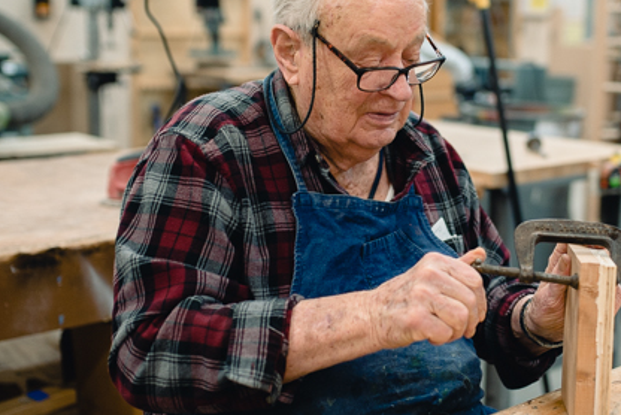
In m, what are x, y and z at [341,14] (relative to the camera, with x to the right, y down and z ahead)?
(0.05, -0.30, 1.32)

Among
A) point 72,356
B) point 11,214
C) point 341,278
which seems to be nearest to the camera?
point 341,278

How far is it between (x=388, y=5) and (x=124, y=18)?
521cm

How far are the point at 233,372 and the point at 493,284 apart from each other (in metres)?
0.58

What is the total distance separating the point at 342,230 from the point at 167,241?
282 mm

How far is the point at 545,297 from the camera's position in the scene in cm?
129

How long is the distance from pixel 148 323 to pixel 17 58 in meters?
4.41

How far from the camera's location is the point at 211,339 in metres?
1.13

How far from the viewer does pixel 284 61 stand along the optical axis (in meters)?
1.43

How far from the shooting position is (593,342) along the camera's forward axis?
1.13 metres

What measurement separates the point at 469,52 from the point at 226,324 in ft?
23.7

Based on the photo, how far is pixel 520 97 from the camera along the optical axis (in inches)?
212

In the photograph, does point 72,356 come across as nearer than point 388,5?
No

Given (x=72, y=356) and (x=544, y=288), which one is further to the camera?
(x=72, y=356)

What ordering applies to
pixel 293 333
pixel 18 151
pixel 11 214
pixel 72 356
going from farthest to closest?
pixel 18 151 → pixel 72 356 → pixel 11 214 → pixel 293 333

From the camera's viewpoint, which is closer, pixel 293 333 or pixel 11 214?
pixel 293 333

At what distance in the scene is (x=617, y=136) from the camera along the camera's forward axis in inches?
166

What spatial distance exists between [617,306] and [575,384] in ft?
0.44

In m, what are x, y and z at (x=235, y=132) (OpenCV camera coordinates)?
(-0.12, -0.12, 1.33)

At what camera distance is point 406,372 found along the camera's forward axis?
1.31m

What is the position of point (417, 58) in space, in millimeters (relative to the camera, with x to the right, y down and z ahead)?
(179, -249, 1392)

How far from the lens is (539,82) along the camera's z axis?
5429mm

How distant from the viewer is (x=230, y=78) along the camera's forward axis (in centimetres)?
538
